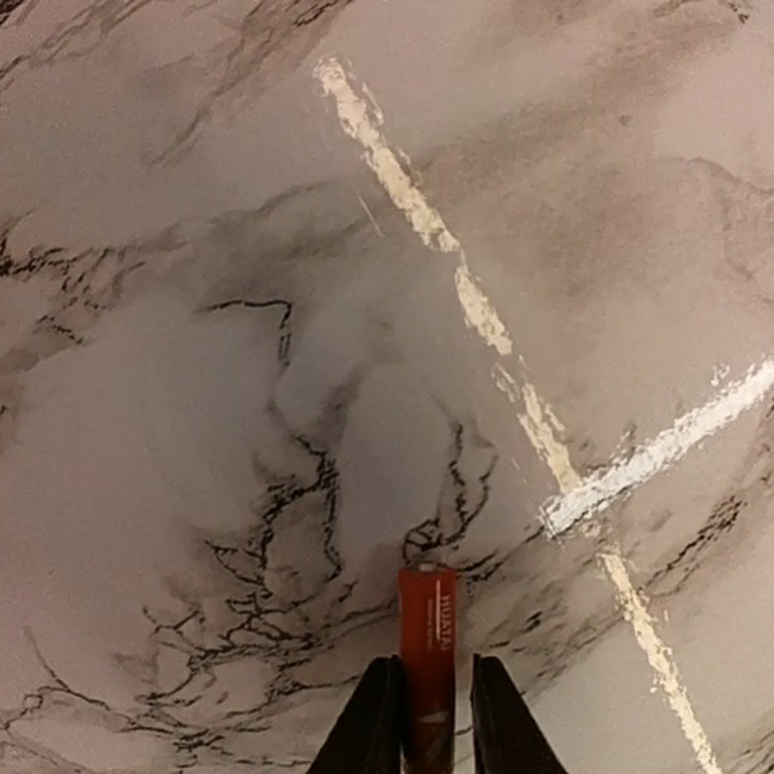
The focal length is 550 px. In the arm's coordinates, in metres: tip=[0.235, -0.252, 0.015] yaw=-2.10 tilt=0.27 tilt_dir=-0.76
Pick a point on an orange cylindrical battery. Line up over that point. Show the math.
Orange cylindrical battery: at (426, 587)
Where the gripper would land: (436, 681)
Offset right in the picture ≈ 0.000 m
Offset up in the picture ≈ 0.021 m
Picture right, in the arm's axes = (cos(yaw), sin(yaw)) = (cos(-2.10), sin(-2.10)) = (-0.505, -0.863)
Picture up, in the arm's axes = (-sin(yaw), cos(yaw)) = (0.863, -0.505)
Move = offset right · picture right + offset up · picture up = 0.000 · (-0.505, -0.863) + 0.021 · (0.863, -0.505) = (0.018, -0.011) m
New position = tip + move = (0.235, -0.252) + (0.018, -0.011) = (0.253, -0.263) m
Length of the move = √(0.018² + (-0.011)²) = 0.021 m
Lined up before moving (within 0.02 m)? 0.021 ≥ 0.02, so no
